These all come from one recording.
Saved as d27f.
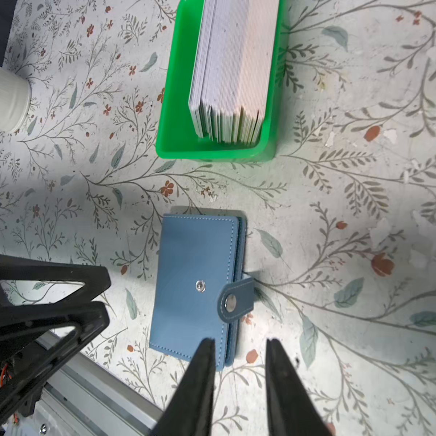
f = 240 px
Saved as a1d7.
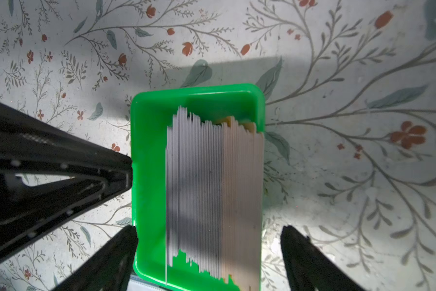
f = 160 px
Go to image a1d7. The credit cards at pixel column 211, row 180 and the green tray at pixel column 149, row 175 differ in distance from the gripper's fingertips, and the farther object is the green tray.
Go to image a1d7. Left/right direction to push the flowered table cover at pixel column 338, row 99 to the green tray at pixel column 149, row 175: left.
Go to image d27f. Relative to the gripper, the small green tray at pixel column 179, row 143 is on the left.
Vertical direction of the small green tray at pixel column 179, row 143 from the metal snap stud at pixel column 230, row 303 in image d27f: up
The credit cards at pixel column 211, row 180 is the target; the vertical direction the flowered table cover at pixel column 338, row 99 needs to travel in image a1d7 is down.
